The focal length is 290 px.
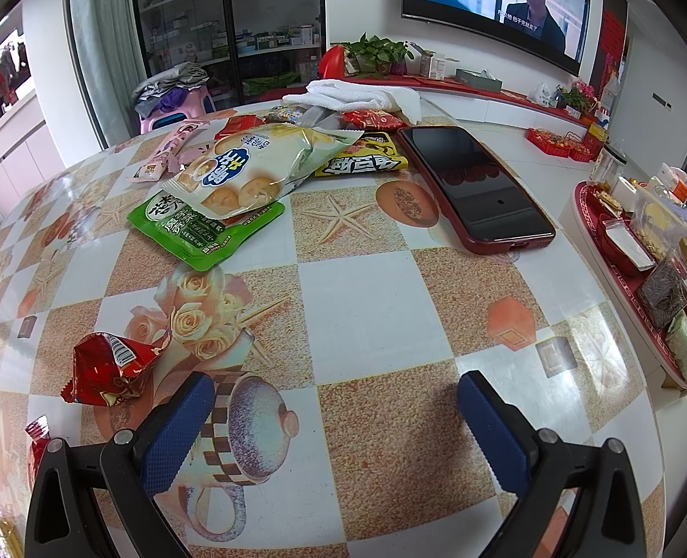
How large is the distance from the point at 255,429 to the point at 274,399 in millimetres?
16

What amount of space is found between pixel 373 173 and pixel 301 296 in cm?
13.1

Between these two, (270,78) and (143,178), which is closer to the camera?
(143,178)

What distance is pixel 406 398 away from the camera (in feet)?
0.39

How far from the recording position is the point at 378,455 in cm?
10.2

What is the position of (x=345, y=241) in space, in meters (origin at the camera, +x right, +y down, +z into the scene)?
(0.001, -0.023, 0.175)

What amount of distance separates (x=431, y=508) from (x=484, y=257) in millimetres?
148

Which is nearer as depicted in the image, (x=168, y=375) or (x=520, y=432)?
(x=520, y=432)

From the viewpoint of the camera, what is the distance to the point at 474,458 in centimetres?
9.8

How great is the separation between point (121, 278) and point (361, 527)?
202mm

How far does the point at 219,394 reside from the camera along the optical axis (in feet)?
0.38

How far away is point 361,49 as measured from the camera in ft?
3.94

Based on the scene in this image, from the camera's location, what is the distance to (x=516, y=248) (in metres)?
0.18

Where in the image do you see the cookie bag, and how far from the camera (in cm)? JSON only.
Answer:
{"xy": [253, 170], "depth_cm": 18.5}

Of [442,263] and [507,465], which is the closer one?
[507,465]

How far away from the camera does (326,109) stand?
0.896 ft

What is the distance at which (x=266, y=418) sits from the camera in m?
0.11

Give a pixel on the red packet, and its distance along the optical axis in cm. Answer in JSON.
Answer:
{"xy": [108, 367], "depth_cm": 8.9}

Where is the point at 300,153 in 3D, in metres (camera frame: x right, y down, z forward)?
(-0.030, -0.091, 0.194)
